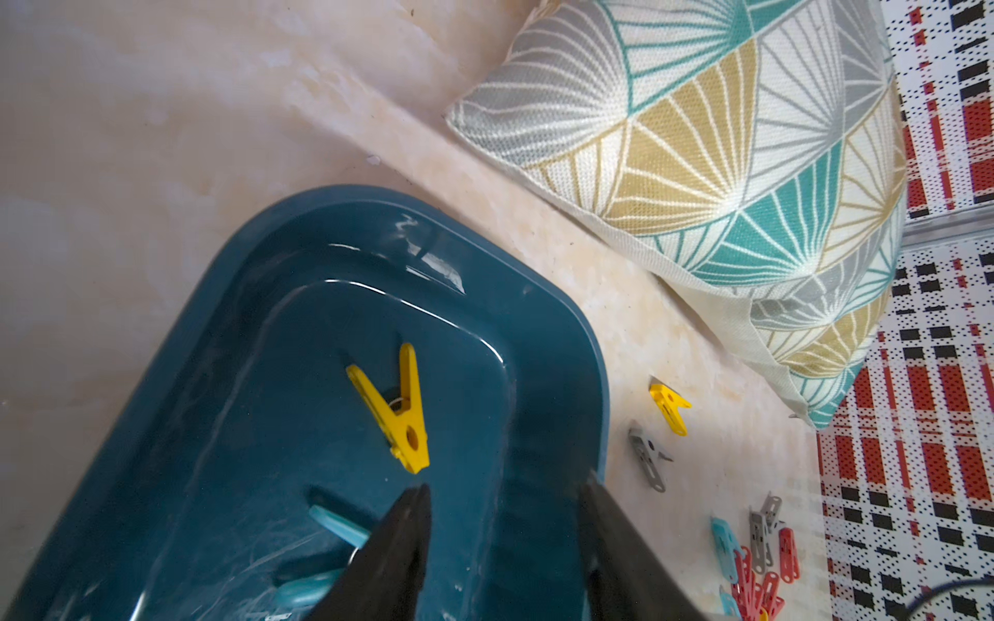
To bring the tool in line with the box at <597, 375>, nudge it right.
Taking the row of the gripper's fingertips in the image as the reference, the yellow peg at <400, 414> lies above it.
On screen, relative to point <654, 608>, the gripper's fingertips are higher.
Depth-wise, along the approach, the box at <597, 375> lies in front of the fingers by 7.8cm.
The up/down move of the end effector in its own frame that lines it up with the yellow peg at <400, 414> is 2.5cm down.
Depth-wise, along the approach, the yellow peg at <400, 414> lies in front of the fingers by 6.0cm.
